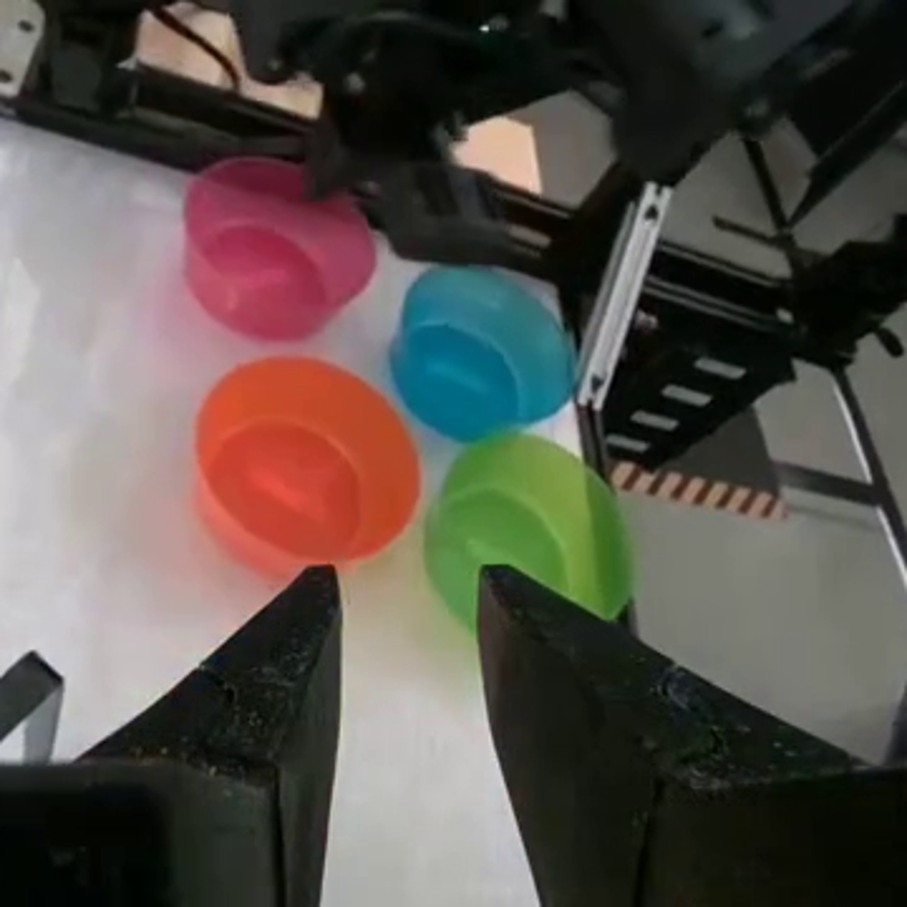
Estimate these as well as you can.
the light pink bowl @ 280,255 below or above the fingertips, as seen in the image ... above
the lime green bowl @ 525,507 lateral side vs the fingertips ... right
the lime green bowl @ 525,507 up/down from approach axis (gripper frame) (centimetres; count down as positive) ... 14.2
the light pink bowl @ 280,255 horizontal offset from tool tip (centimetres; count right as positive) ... -4.7
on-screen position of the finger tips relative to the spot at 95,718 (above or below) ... above
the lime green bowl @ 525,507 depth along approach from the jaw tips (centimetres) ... 36.7
